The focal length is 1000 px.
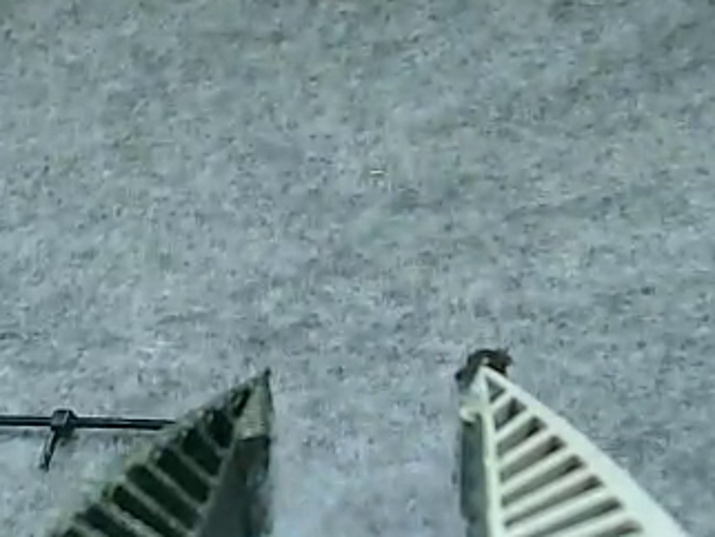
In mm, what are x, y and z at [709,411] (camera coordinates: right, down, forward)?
(67, 27, 196)

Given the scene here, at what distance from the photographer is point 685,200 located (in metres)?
0.218

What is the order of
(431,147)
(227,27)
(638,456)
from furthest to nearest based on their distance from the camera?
(227,27)
(431,147)
(638,456)

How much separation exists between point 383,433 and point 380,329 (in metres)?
0.023

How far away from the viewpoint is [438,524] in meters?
0.193

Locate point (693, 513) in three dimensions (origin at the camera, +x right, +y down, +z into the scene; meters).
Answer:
(0.061, 0.045, 0.187)

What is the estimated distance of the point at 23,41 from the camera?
11.04 inches

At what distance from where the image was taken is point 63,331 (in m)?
0.231

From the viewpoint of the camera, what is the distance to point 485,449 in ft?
0.346

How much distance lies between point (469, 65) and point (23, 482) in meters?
0.142

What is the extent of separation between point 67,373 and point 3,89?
9.4 cm

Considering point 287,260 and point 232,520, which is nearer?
point 232,520

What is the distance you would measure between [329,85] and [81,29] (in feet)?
0.258

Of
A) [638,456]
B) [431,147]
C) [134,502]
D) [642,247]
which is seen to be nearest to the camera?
[134,502]

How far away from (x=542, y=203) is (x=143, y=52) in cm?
11.8

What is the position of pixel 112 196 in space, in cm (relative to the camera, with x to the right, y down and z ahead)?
(-6.2, -1.8, 24.8)

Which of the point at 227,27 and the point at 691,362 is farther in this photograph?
the point at 227,27

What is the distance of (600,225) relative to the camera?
21.9 centimetres

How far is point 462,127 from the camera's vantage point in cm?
23.7

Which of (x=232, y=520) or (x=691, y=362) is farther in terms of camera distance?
(x=691, y=362)

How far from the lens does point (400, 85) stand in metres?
0.247

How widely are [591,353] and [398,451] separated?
0.044m

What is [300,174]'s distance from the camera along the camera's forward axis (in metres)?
0.240
